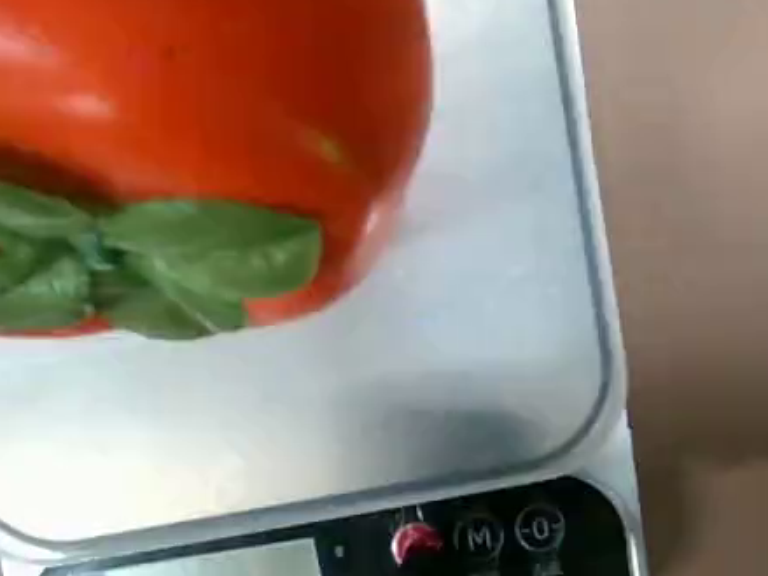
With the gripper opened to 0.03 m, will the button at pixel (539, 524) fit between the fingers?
yes
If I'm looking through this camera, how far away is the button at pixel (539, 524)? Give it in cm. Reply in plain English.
The button at pixel (539, 524) appears at a camera distance of 16.2 cm.
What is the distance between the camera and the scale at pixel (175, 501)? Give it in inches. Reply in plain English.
The scale at pixel (175, 501) lies at roughly 5.6 in from the camera.
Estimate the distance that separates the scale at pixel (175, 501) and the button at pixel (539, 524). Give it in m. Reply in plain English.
The scale at pixel (175, 501) and the button at pixel (539, 524) are 0.081 m apart.
